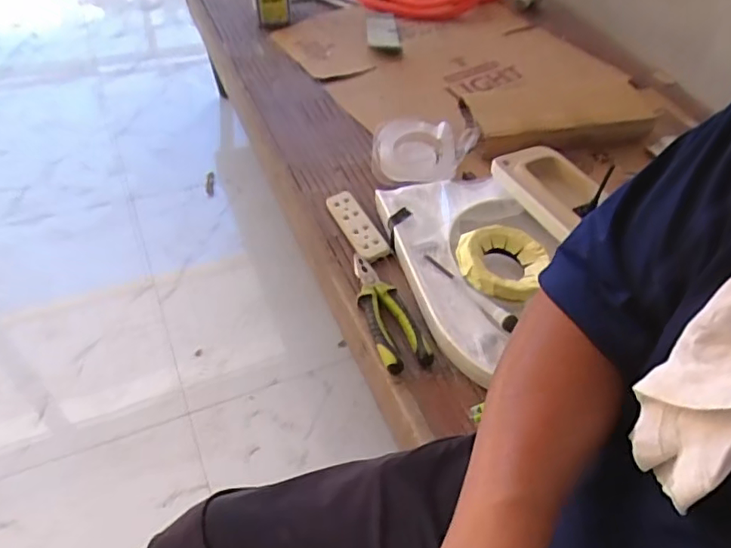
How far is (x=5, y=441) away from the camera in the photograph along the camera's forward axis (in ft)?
3.359

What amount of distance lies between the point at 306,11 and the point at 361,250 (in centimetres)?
89.9

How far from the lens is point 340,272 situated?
0.818 m

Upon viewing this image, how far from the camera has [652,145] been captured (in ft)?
3.499

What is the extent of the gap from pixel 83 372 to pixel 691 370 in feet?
3.555

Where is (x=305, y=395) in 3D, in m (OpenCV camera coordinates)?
(-0.109, 0.222, 1.057)

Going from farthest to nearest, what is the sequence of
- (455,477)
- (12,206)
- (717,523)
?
(12,206)
(455,477)
(717,523)

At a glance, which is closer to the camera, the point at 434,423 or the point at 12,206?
the point at 434,423

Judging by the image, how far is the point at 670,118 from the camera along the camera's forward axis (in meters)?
1.143

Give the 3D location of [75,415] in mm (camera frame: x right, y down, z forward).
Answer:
(-518, 254, 1067)

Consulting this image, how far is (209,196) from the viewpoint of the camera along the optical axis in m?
1.443

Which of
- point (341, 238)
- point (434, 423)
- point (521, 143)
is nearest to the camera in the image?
point (434, 423)

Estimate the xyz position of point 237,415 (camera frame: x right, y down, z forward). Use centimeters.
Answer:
(-22.4, 25.0, 102.7)

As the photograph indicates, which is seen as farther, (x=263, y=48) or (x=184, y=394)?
(x=263, y=48)

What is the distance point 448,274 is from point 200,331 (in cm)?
61.0

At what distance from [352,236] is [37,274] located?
2.713ft

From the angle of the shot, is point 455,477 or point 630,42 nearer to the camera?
point 455,477

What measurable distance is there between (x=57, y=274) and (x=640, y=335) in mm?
1311

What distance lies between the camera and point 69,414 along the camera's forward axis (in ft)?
3.490

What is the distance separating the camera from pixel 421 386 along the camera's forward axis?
0.696 meters

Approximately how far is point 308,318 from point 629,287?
94.6 cm

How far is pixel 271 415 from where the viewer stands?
3.379ft

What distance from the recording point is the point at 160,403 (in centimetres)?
109.1
